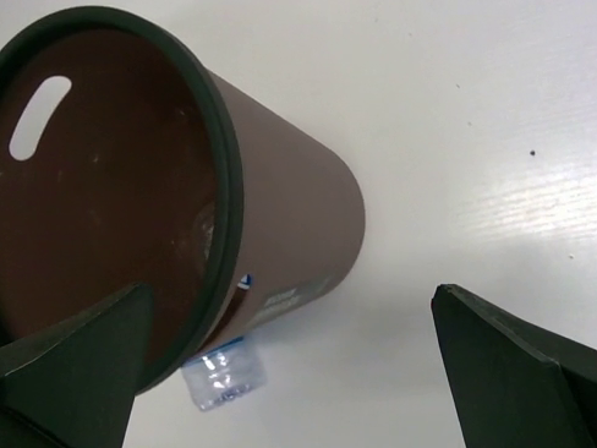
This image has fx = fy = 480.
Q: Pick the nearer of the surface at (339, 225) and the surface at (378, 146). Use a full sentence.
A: Checking the surface at (339, 225) against the surface at (378, 146), the one with less depth is the surface at (339, 225).
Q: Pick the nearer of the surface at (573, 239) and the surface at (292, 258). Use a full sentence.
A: Checking the surface at (573, 239) against the surface at (292, 258), the one with less depth is the surface at (292, 258).
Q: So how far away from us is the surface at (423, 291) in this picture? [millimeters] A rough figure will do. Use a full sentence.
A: The estimated depth of the surface at (423, 291) from the camera is 401mm.
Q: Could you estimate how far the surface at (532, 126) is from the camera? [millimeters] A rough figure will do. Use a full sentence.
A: The estimated depth of the surface at (532, 126) from the camera is 370mm.
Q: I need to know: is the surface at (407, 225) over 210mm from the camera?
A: yes
